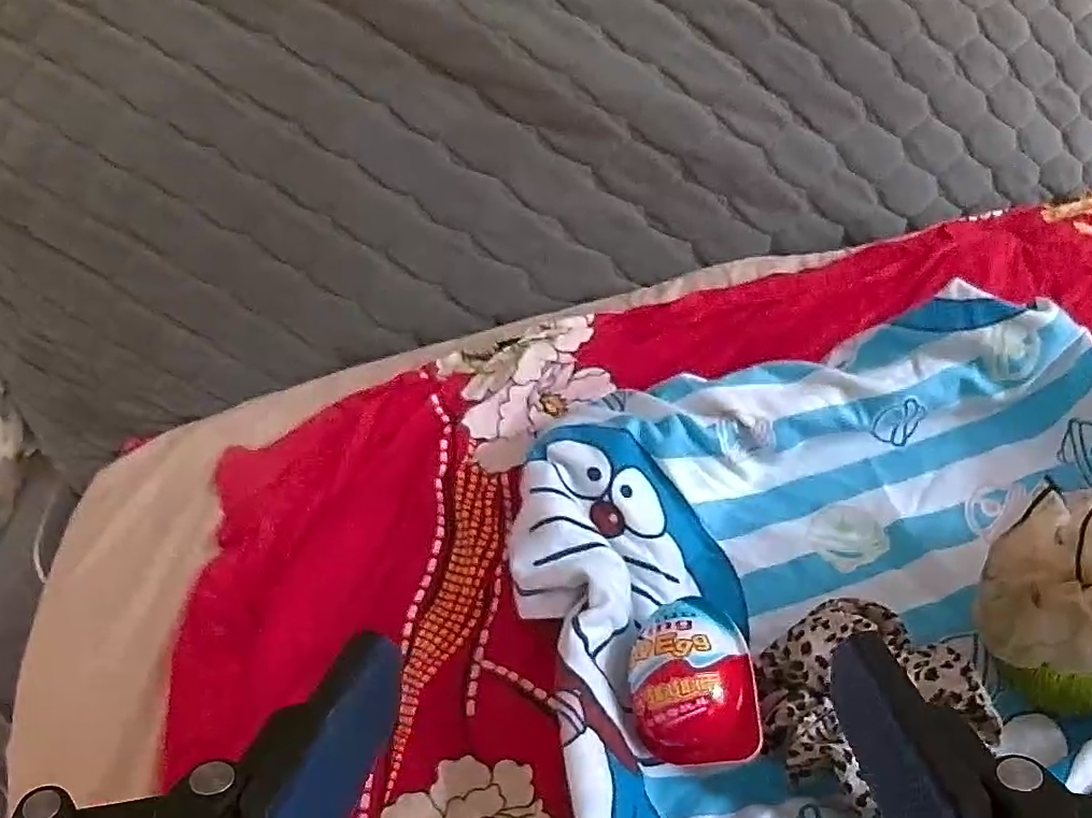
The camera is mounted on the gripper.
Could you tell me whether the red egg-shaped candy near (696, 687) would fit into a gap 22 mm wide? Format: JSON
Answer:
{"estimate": false}
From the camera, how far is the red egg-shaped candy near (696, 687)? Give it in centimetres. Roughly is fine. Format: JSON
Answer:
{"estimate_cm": 23}
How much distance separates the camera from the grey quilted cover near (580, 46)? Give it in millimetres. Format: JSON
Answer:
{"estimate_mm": 398}
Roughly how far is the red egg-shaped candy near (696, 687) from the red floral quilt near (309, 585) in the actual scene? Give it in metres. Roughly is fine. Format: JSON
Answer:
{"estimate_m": 0.22}
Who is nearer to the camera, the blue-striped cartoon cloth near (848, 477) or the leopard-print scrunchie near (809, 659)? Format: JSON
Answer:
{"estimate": "leopard-print scrunchie"}
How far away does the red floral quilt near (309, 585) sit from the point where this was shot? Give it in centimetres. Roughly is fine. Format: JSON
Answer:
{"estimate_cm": 33}
